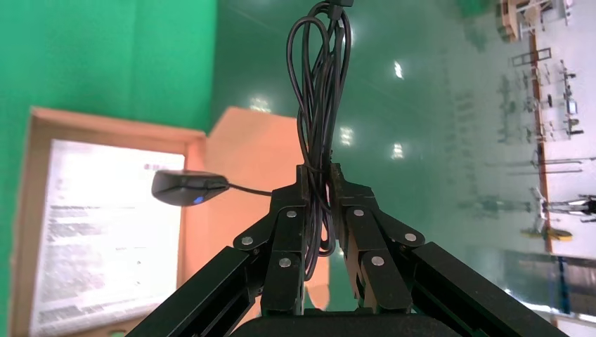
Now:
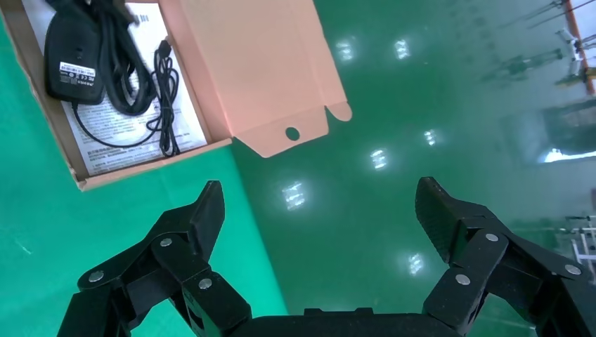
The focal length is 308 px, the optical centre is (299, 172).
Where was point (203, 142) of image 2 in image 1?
hidden
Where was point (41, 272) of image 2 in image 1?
out of view
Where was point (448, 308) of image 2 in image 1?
on the gripper
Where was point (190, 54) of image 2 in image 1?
[191, 214]
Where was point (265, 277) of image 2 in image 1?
out of view
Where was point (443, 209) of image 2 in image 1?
on the gripper
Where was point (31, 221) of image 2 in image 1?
out of view
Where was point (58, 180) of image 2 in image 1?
out of view
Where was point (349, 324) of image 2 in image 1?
on the gripper
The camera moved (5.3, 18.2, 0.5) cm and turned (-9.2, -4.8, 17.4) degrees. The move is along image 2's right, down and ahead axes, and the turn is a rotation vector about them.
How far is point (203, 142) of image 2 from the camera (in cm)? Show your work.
Same point in image 1: hidden, so can't triangulate
Estimated depth ≈ 43.0 cm
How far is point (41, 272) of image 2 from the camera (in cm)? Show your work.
Same point in image 1: out of view, so can't triangulate
Estimated depth ≈ 30.3 cm
